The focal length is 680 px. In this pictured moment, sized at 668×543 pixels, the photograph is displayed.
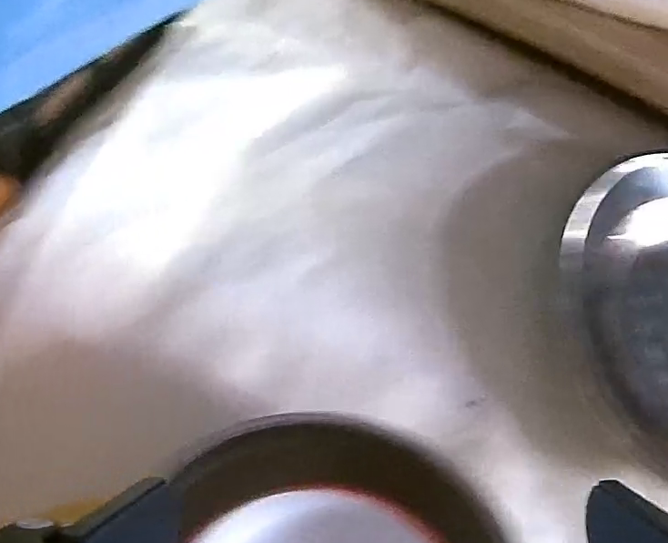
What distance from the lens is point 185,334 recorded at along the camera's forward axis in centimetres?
24.4

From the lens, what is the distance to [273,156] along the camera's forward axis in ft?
0.94

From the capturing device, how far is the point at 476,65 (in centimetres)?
30.7

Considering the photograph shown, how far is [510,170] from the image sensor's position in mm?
291

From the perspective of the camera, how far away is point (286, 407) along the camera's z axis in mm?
235

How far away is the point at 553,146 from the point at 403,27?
0.09m

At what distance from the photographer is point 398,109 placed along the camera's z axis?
0.992 feet

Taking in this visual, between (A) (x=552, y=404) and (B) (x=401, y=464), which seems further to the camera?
(A) (x=552, y=404)

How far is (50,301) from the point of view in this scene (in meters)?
0.23

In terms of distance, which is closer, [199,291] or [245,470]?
[245,470]

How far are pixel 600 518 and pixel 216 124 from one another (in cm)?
22.1

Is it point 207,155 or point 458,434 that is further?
point 207,155

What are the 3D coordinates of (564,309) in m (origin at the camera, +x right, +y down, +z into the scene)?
(0.083, 0.013, 0.235)

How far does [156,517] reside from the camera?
0.389ft

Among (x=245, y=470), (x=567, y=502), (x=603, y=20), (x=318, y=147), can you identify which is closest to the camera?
(x=245, y=470)

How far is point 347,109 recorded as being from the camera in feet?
0.98

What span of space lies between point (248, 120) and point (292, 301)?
87 mm

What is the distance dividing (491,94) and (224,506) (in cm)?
22.4

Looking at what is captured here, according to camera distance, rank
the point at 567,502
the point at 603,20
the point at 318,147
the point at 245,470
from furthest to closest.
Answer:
the point at 318,147 > the point at 603,20 > the point at 567,502 > the point at 245,470

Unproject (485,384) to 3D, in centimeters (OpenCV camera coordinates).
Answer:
(5.6, 4.2, 24.5)

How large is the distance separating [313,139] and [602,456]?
0.18m

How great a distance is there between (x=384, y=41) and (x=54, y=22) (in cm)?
15.2

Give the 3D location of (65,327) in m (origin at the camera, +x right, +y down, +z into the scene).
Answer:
(-0.096, 0.019, 0.228)
